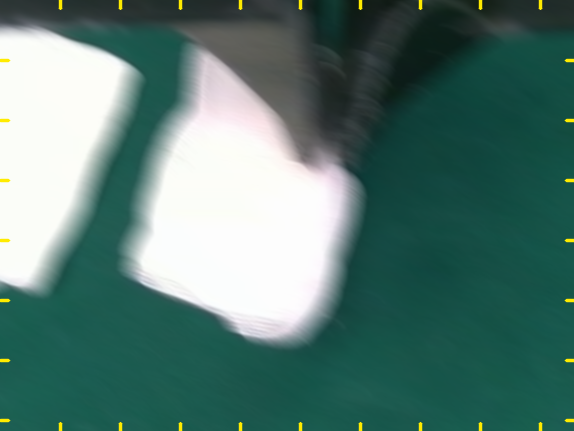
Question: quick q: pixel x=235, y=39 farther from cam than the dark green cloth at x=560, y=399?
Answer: Nope.

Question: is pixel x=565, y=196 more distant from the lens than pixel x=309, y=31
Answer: Yep.

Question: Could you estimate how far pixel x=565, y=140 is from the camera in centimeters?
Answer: Around 14.7cm.

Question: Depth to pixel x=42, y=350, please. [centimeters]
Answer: Around 14.8cm.

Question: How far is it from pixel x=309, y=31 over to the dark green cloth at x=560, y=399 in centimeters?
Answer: Around 10.4cm.

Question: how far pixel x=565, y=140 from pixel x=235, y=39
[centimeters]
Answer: Around 10.2cm.

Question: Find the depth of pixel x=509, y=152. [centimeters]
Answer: Around 14.7cm.

